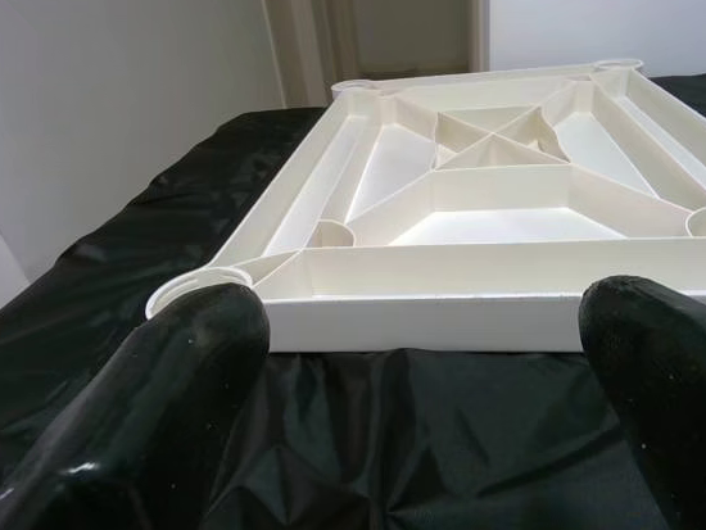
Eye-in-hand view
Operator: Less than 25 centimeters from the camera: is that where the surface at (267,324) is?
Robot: yes
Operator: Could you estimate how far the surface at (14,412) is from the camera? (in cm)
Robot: The depth is 25.9 centimeters.
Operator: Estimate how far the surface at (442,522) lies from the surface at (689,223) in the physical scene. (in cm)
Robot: It comes to 18.9 centimeters.
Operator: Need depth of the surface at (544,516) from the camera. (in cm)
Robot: It's about 17.6 centimeters away.
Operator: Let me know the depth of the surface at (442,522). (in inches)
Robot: The depth is 7.1 inches.
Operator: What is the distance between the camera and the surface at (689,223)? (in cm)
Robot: Roughly 25.0 centimeters.
